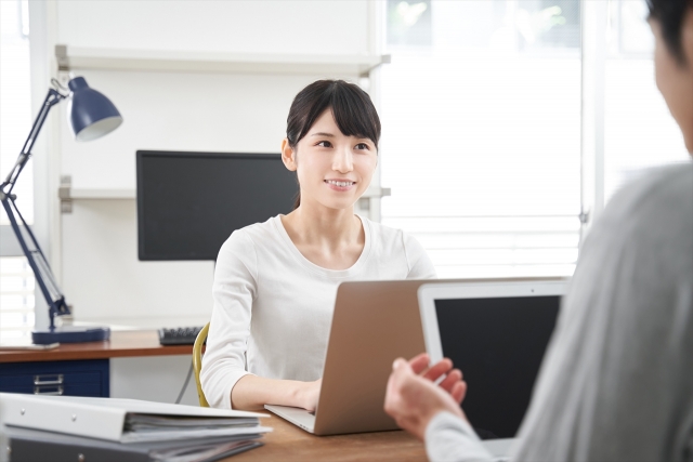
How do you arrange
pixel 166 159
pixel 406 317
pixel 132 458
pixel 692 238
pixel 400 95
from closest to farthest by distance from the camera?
1. pixel 692 238
2. pixel 132 458
3. pixel 406 317
4. pixel 166 159
5. pixel 400 95

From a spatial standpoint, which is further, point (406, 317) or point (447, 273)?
point (447, 273)

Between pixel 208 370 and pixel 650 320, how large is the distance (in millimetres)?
1080

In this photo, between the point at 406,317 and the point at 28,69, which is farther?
the point at 28,69

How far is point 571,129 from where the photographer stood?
3.37 meters

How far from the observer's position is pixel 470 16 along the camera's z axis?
10.6 ft

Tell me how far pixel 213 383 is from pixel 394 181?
1.87 m

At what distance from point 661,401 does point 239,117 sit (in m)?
2.55

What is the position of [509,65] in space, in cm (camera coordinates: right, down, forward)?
(75, -76, 327)

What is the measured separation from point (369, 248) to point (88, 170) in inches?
59.5

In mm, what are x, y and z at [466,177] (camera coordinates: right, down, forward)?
(540, -239, 3211)

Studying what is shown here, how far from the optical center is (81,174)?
2.75 meters

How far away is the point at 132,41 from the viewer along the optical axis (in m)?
2.81

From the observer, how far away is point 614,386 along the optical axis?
1.67 feet

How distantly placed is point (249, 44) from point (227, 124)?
0.35 metres

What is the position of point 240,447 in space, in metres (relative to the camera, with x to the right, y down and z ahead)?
(-0.15, 0.31, 1.01)

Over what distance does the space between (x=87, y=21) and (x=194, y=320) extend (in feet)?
4.07

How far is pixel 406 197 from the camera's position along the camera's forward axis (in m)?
3.14

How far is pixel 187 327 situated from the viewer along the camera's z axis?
2500mm

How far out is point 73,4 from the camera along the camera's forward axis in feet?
9.03

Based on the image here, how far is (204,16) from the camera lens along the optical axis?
2.88 meters

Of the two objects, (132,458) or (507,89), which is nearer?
(132,458)

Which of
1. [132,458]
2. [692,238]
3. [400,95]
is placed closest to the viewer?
[692,238]
